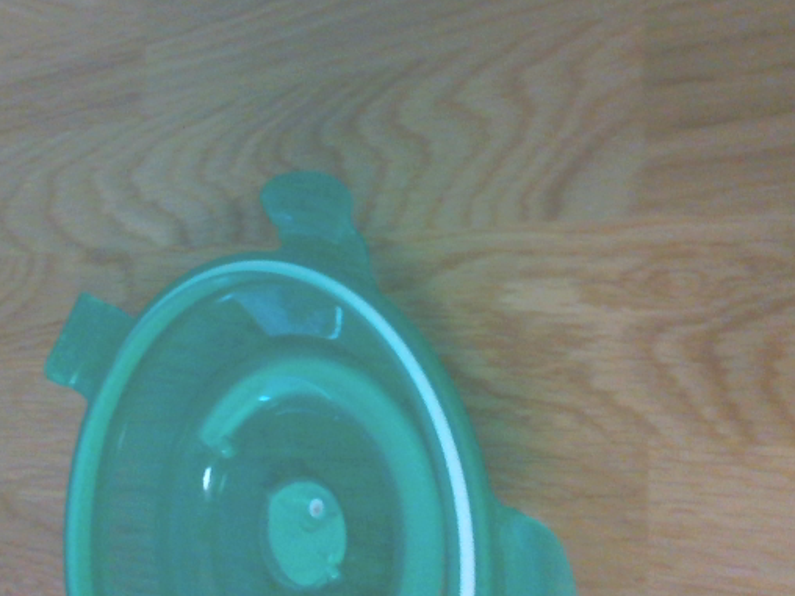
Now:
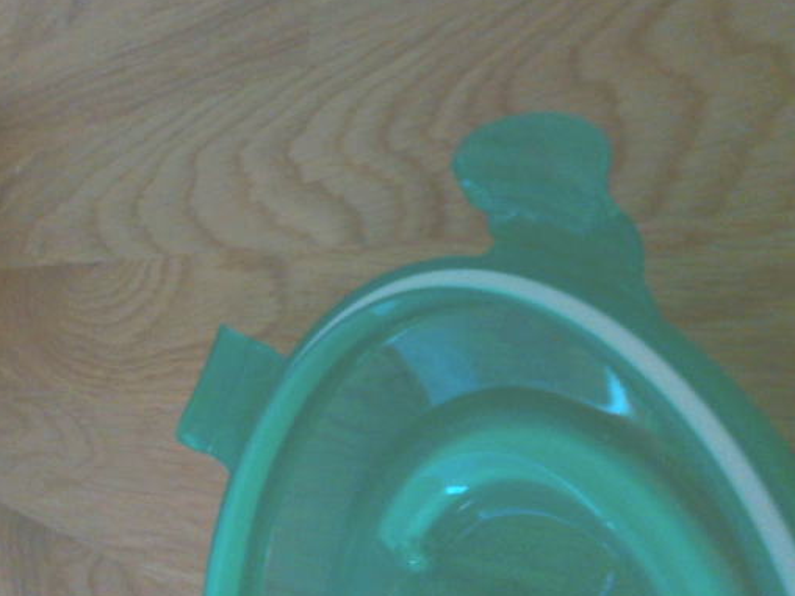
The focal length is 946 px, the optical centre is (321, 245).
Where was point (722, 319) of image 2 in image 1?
[395, 289]
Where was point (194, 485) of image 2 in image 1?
[63, 425]
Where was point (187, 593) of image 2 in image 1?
[59, 505]
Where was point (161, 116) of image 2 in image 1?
[22, 144]
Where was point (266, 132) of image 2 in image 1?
[112, 162]
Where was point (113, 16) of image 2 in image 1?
out of view
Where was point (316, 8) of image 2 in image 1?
[148, 75]
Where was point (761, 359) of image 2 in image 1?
[414, 310]
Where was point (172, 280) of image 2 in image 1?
[37, 273]
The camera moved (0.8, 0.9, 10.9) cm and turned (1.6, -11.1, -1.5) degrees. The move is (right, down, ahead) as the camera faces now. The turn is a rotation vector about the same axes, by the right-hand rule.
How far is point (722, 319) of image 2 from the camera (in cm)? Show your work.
Match in image 1: (395, 289)
Lens distortion: small
Without the rotation = (395, 289) rotated by (-1.6, 11.1, 1.5) degrees = (583, 322)
Parallax in x = 583 - 722 = -139 px
Pixels from centre = 583 - 321 = 262 px
Depth = (focal length × move right - pixels from centre × move ahead) / parallax = (946 × 0.8 - 262 × 10.9) / (-139) = (756.8 - 2855.8) / (-139) = -2099 / (-139) = 15.1 cm
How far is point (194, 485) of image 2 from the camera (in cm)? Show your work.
Match in image 1: (63, 425)
Lens distortion: small
Without the rotation = (63, 425) rotated by (-1.6, 11.1, 1.5) degrees = (247, 442)
Parallax in x = 247 - 194 = 53 px
Pixels from centre = 247 - 321 = -74 px
Depth = (focal length × move right - pixels from centre × move ahead) / parallax = (946 × 0.8 - (-74) × 10.9) / 53 = (756.8 - (-806.6)) / 53 = 1563.4 / 53 = 29.5 cm
